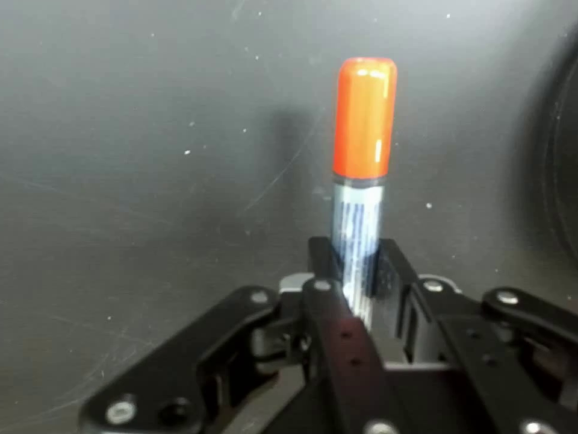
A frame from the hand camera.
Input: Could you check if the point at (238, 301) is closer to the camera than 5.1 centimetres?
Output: No
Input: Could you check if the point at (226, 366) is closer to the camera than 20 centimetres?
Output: Yes
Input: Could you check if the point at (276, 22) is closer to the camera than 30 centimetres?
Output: Yes
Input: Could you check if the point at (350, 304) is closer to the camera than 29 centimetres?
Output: Yes
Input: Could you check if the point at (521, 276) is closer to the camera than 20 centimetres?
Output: No
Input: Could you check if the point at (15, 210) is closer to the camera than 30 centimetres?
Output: Yes
